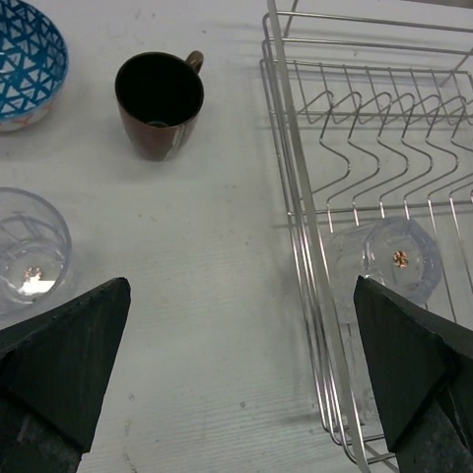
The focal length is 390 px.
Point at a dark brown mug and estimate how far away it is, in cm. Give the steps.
Pixel: (160, 94)
Edges: (159, 52), (159, 161)
Apparent size = 161 - 52 = 109 px
Actual size ~ 9.0 cm
Depth = focal length * actual size / apparent size = 390 * 9.0 / 109 = 32.2 cm
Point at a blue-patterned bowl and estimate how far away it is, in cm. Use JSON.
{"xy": [2, 51], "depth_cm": 33.4}
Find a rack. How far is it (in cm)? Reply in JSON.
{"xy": [389, 122], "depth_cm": 44.8}
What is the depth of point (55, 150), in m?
0.343
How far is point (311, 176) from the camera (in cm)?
40.5
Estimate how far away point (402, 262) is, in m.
0.276
